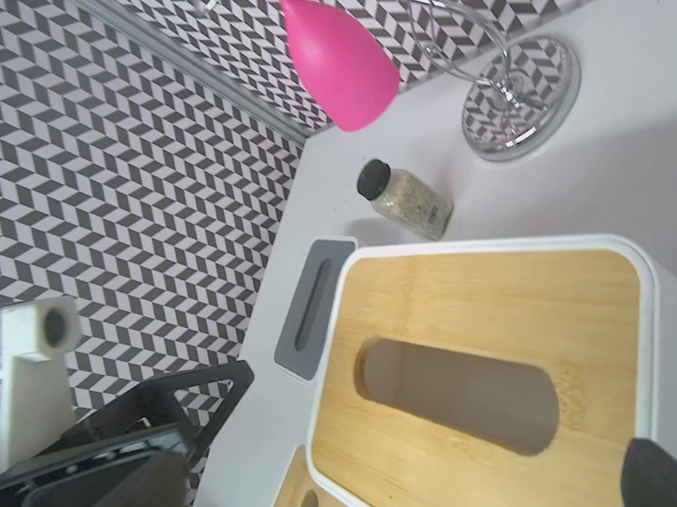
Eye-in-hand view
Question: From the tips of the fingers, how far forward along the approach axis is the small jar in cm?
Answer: 37.6 cm

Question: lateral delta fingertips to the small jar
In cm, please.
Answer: right: 3.1 cm

